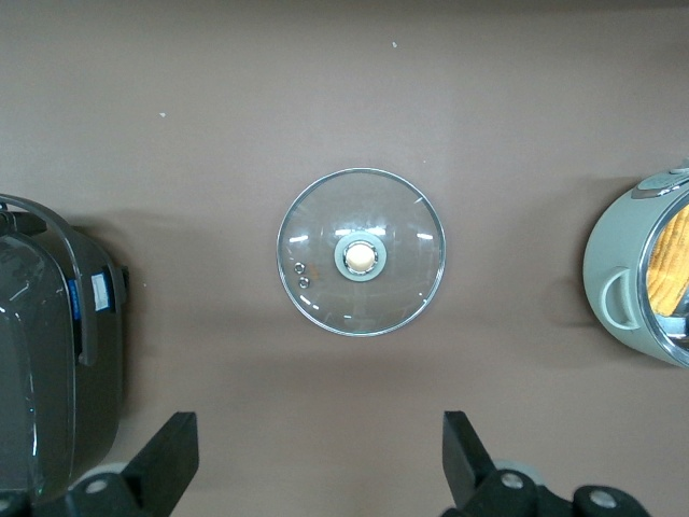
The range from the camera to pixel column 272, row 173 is 59.6 centimetres.
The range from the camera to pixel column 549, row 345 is 60.6 centimetres.
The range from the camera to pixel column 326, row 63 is 58.2 centimetres.
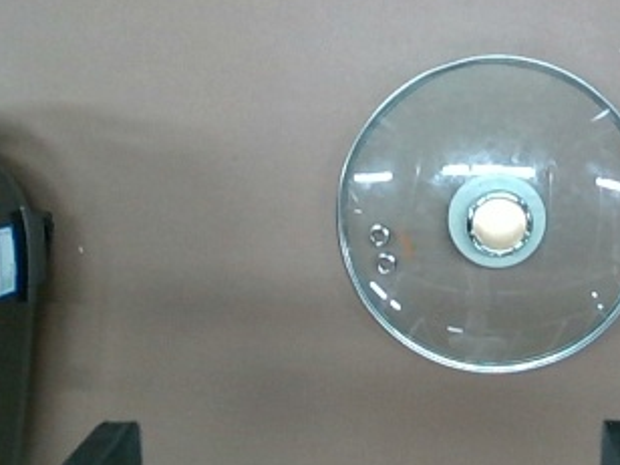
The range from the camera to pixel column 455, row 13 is 57.5 centimetres.
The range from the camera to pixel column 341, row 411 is 62.1 centimetres.
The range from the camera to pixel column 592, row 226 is 57.5 centimetres.
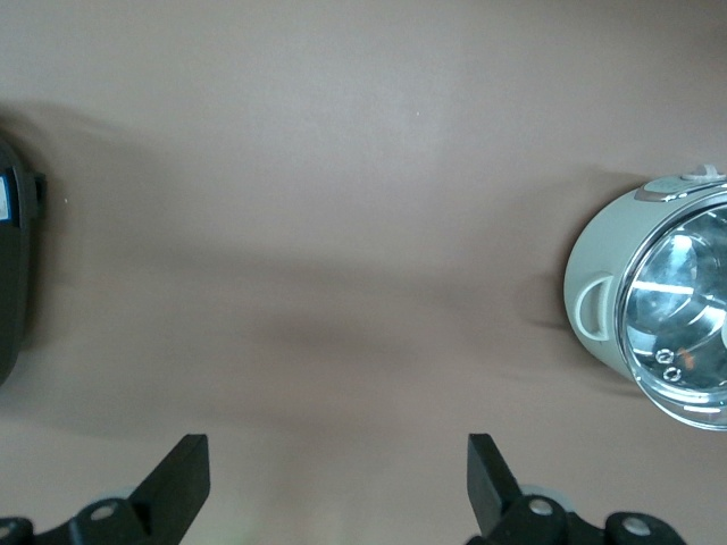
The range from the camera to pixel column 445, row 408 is 61.1 centimetres.
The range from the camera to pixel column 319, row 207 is 54.8 centimetres.
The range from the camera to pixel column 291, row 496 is 63.2 centimetres.
